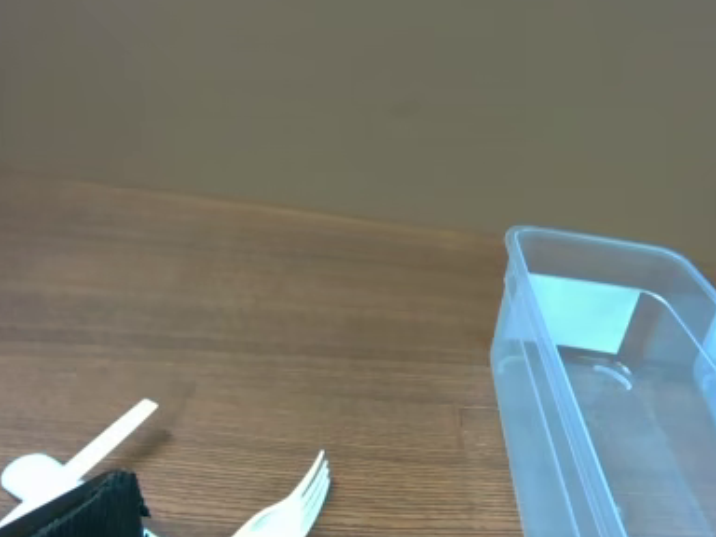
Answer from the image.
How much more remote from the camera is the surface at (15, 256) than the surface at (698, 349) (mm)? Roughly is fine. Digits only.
104
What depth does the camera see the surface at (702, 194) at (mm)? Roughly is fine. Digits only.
604
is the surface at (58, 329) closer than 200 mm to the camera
no
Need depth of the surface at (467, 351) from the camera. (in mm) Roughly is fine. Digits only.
444
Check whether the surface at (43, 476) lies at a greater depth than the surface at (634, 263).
no
